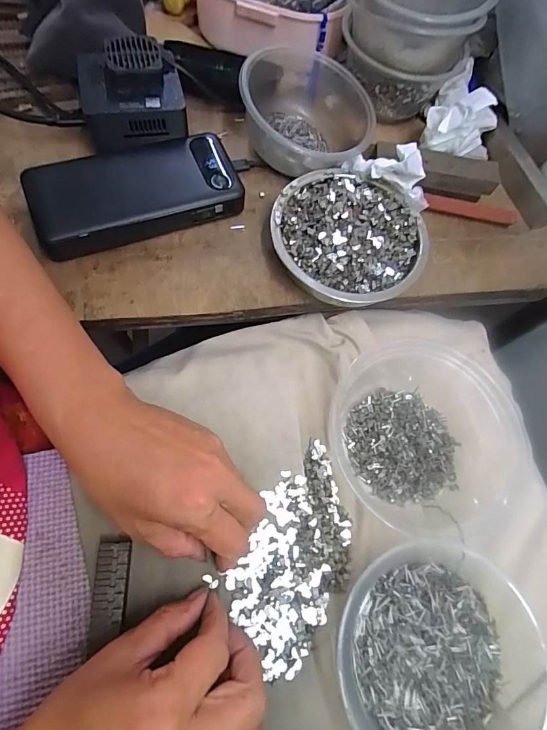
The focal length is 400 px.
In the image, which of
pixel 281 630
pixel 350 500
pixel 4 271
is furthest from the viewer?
pixel 350 500

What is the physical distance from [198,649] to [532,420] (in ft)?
1.467

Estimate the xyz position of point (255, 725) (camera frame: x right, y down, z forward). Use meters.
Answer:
(-0.009, 0.176, 0.193)

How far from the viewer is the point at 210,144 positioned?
32.7 cm

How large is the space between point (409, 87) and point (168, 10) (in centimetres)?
27.0

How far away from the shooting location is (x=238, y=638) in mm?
225

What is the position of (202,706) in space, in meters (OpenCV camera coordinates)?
(-0.034, 0.165, 0.192)

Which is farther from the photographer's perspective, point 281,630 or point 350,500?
point 350,500

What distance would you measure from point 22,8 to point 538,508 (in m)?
0.626

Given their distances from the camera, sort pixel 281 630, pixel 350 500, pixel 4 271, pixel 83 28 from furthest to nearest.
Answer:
pixel 83 28 > pixel 350 500 > pixel 281 630 > pixel 4 271

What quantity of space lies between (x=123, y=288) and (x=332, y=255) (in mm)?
160

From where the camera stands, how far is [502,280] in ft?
1.132

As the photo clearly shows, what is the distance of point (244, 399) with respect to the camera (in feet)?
1.004

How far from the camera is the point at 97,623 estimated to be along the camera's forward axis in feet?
0.780

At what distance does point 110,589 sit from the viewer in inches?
9.49

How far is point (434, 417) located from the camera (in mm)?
317

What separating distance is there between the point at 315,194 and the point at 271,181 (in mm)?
53

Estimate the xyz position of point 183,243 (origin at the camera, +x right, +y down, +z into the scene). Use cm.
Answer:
(-7.2, -9.8, 31.8)

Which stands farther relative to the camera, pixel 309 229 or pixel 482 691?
pixel 309 229

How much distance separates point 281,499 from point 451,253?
25.4cm

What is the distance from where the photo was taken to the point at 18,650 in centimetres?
23.2

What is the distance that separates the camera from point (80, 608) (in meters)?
0.244

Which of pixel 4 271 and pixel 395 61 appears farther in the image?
pixel 395 61
